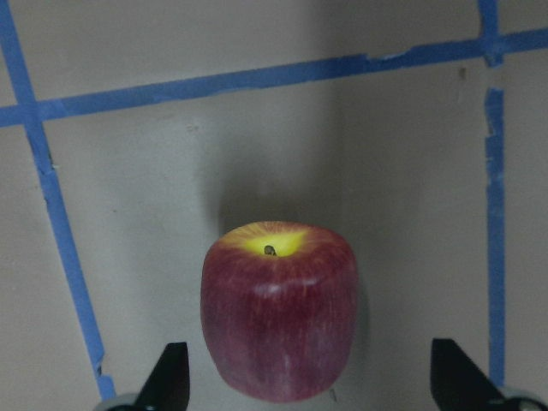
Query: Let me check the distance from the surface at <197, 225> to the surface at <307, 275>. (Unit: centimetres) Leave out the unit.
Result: 8.5
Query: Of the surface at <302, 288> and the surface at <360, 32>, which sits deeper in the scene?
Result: surface at <360, 32>
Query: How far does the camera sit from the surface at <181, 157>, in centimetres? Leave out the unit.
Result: 21.0
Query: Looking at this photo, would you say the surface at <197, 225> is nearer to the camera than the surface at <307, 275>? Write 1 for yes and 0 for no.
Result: 0
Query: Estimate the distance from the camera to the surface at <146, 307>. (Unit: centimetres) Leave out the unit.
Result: 23.2
